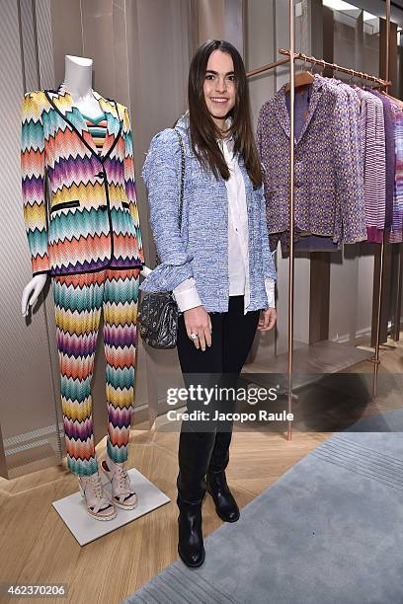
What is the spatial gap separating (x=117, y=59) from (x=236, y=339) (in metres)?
1.42

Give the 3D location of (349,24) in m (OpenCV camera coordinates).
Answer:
(1.05, -1.98, 3.25)

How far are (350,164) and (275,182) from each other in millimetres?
358

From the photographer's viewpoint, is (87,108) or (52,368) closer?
(87,108)

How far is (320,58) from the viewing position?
3051mm

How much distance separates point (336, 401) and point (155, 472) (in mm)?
1291

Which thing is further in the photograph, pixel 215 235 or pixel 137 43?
pixel 137 43

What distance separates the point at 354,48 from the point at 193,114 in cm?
265

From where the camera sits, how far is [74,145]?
151 centimetres

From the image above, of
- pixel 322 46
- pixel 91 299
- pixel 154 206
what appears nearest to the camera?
pixel 154 206

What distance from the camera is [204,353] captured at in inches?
52.8

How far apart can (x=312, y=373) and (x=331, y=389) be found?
397mm

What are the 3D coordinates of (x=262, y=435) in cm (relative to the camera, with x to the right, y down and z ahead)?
(32, 70, 238)

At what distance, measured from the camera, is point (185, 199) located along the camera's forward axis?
4.28 ft

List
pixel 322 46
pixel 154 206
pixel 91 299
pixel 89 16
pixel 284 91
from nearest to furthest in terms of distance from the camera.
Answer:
1. pixel 154 206
2. pixel 91 299
3. pixel 89 16
4. pixel 284 91
5. pixel 322 46

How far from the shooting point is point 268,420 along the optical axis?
8.36 ft

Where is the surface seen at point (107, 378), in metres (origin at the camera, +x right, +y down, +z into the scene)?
(-0.36, 0.29, 1.74)

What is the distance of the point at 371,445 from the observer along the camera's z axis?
223 cm

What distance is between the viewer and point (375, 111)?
7.83 ft

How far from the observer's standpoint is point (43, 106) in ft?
4.91

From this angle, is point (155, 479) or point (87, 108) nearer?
point (87, 108)

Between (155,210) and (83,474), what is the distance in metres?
1.04

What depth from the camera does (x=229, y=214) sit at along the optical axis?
4.46 feet
